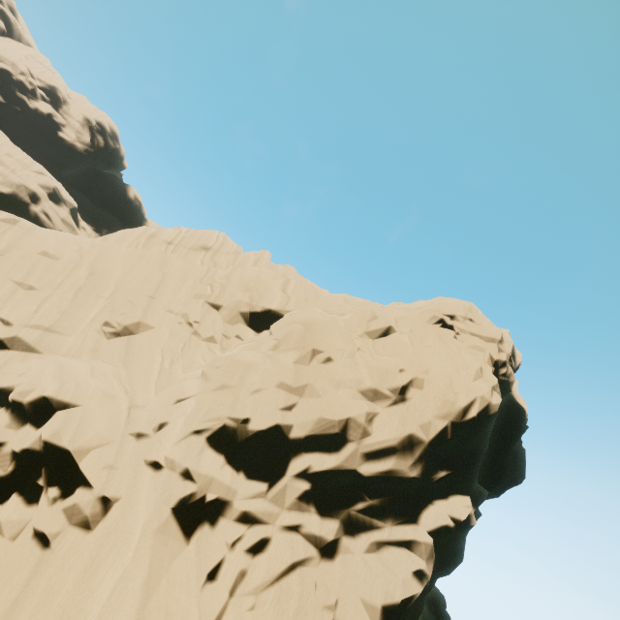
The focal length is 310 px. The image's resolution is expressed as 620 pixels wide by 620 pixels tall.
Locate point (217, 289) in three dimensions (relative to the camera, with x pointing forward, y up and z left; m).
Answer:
(21.14, 1.42, 6.31)

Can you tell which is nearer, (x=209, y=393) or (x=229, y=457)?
(x=229, y=457)

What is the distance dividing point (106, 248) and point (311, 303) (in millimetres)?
15897

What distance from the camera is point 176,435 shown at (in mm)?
10781

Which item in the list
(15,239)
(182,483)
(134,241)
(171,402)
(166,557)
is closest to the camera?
(166,557)

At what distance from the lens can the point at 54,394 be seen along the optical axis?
1033 cm

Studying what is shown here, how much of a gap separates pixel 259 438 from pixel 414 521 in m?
6.34

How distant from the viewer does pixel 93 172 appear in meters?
77.9

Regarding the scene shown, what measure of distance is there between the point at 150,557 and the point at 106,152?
9674cm

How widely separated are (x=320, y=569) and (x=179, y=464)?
5.72 meters

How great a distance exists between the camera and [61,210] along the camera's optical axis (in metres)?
56.8

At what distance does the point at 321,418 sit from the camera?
11.1 m

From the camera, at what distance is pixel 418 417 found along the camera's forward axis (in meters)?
11.7

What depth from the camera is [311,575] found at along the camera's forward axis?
9.84 metres

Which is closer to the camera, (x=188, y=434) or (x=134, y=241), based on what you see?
(x=188, y=434)

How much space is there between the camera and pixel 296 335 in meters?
14.0

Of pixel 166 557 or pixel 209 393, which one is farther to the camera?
pixel 209 393

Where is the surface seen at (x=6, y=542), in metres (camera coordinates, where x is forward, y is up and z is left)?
(9.08, -6.82, 8.89)

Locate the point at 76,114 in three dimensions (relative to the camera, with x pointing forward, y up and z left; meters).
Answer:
(69.88, 44.00, 52.73)

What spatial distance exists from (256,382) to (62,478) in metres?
6.57

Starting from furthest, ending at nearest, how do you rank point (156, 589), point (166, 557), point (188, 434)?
point (188, 434)
point (166, 557)
point (156, 589)

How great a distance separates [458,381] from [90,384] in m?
14.2

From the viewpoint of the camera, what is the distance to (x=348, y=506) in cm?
1089
